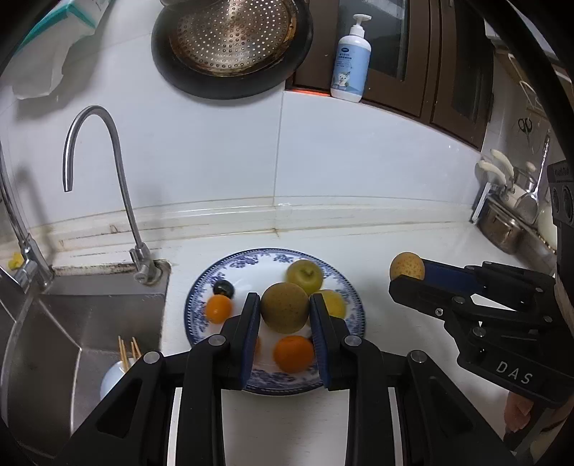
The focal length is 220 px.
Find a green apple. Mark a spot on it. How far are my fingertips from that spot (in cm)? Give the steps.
Where the fingertips would meet: pixel (284, 300), depth ≈ 13.1 cm
Green apple: pixel (305, 275), depth ≈ 26.4 cm
Forward = object depth − fingertip depth = 26.4 − 13.1 = 13.3 cm
Right of the fingertips ≈ 2.6 cm
Down from the fingertips ≈ 0.4 cm
Total distance = √(forward² + right² + down²) = √(13.3² + 2.6² + 0.4²) = 13.6 cm
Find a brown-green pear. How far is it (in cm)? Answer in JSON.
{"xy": [285, 312], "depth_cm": 11.2}
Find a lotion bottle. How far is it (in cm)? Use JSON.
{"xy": [352, 64], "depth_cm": 27.1}
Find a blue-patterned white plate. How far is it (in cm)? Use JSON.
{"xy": [201, 297], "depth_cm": 25.8}
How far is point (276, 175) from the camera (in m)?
0.37
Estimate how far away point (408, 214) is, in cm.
48.3
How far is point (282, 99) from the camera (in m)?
0.29
